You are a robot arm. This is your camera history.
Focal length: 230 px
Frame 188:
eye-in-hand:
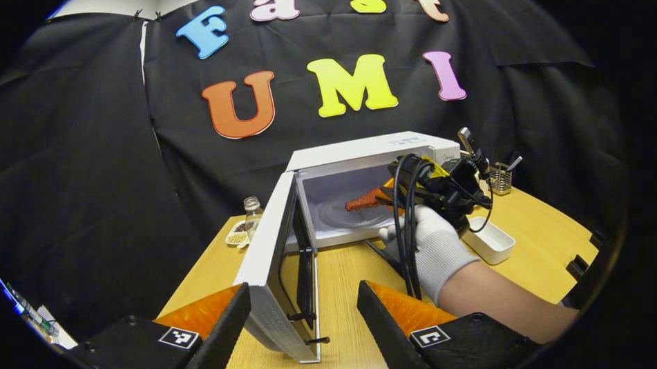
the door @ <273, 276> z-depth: 15.4 centimetres.
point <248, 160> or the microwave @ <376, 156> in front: The microwave @ <376, 156>.
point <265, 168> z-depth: 83.9 centimetres.
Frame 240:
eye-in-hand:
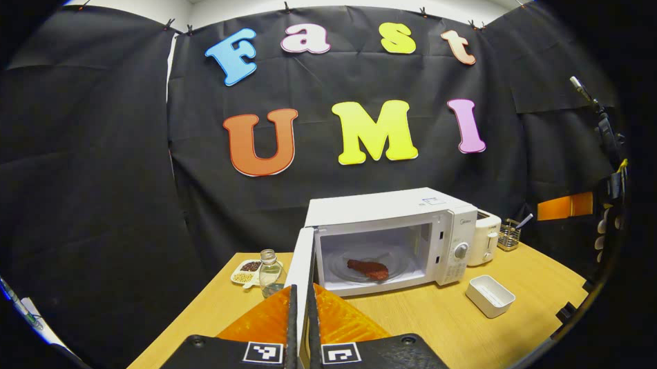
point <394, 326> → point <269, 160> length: 73.3 centimetres.
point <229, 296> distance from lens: 47.5 centimetres.
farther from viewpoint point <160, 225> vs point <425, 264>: Point <160, 225>.
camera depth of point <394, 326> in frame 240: 35.1 centimetres.
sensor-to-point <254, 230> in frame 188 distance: 38.7 centimetres.
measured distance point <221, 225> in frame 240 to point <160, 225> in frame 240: 26.0 centimetres.
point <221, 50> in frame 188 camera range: 67.1 centimetres.
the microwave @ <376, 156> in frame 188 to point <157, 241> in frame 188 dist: 85.0 centimetres.
